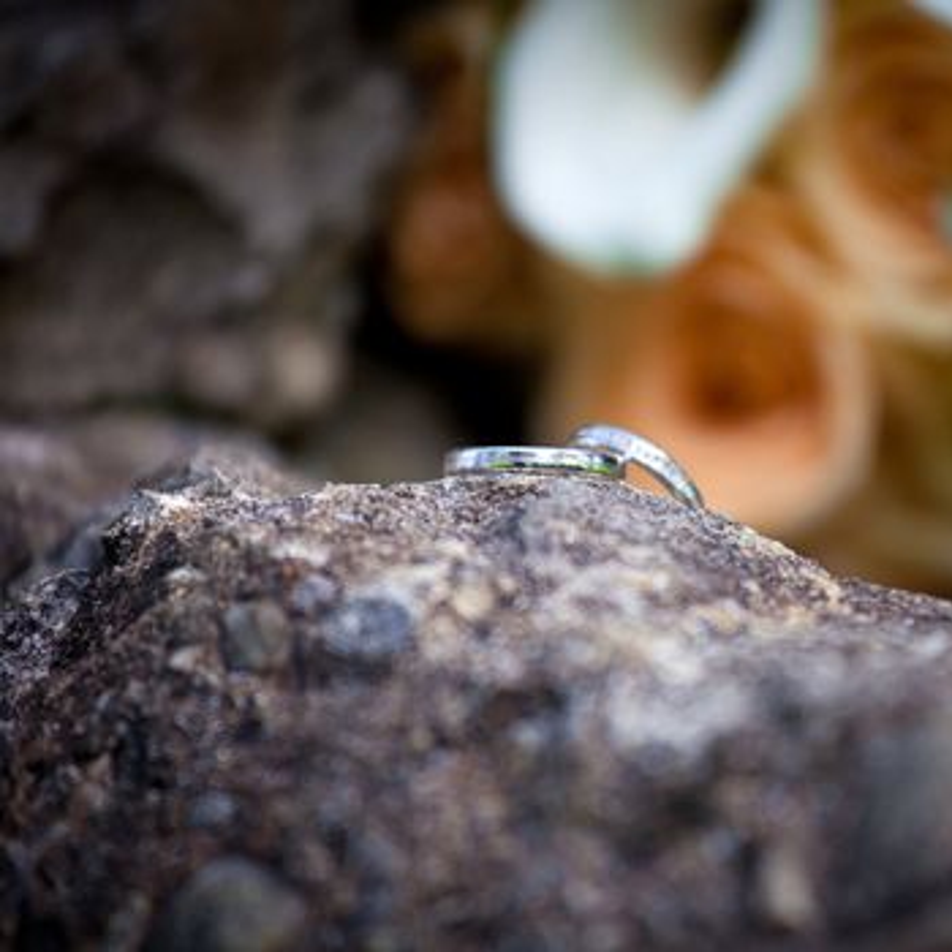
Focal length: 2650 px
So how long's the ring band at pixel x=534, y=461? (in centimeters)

Around 1.8 cm.

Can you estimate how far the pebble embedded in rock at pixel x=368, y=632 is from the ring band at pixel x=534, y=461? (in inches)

Around 1.7 in.

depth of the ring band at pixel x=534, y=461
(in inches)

Around 10.6 in.

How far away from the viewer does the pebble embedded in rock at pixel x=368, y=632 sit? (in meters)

Around 0.232 m.

